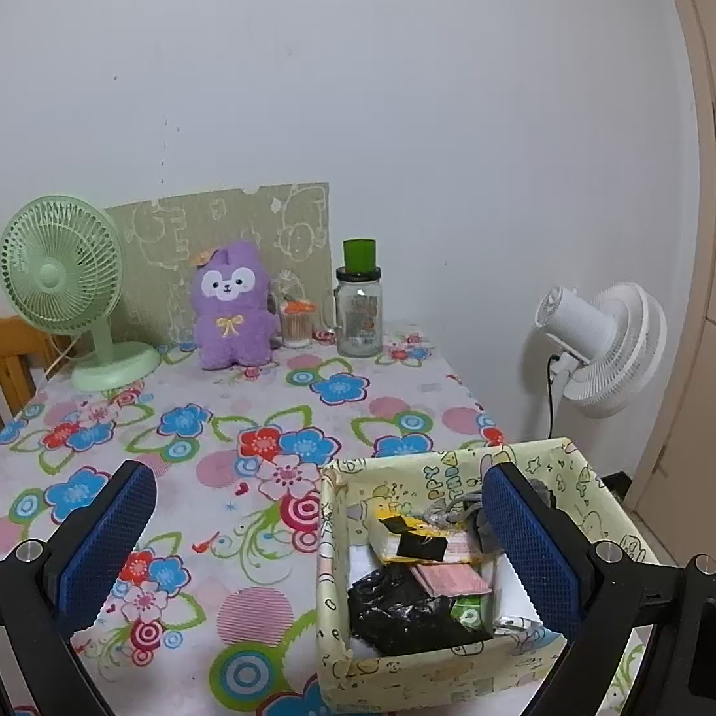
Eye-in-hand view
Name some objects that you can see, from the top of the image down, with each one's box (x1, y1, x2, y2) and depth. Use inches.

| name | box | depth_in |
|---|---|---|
| purple plush toy | [190, 241, 279, 370] | 24.8 |
| glass jar | [334, 267, 383, 358] | 24.4 |
| white fan | [535, 283, 667, 435] | 24.2 |
| yellow packet | [365, 507, 485, 564] | 9.2 |
| pink packet | [411, 563, 492, 597] | 8.5 |
| black plastic bag | [348, 564, 489, 656] | 7.9 |

